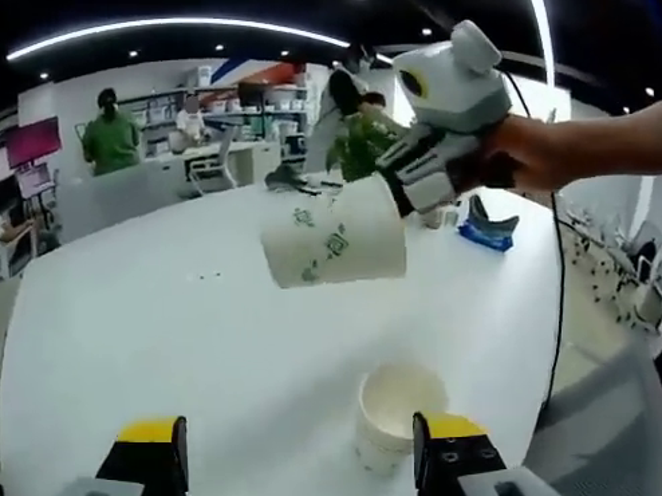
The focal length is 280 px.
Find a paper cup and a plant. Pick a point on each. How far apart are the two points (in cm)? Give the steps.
Paper cup: pixel (345, 233), depth: about 16.7 cm
Plant: pixel (357, 149), depth: about 71.6 cm
Offset across the image: about 38.0 cm
Depth offset = 71.6 - 16.7 = 54.9 cm
Distance = sqrt(offset across the image^2 + depth offset^2) = sqrt(38.0^2 + 54.9^2) = 66.8 cm
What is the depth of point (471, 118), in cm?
14.3
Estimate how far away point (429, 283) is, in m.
0.52
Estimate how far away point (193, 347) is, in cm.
38.9
